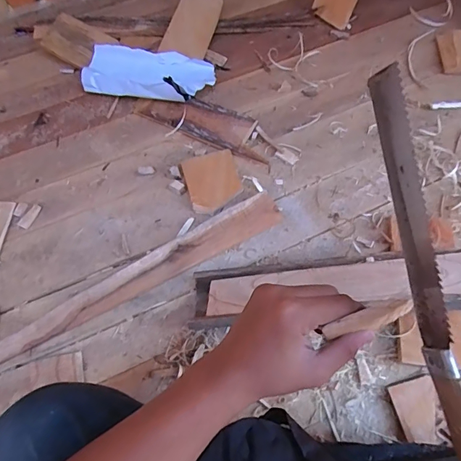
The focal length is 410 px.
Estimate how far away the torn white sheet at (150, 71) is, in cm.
82.5
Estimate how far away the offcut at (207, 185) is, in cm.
72.5
